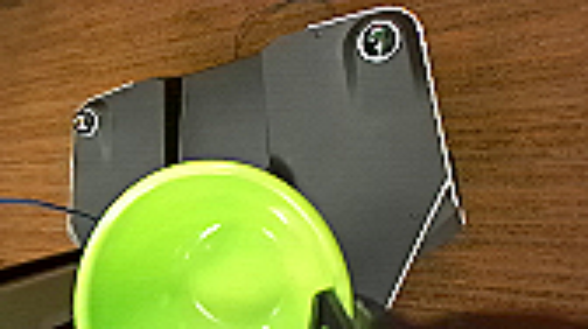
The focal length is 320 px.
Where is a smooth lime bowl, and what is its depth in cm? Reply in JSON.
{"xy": [211, 253], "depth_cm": 16.1}
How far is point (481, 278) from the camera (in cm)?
57.0
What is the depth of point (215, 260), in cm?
16.0
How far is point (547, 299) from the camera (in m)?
0.546
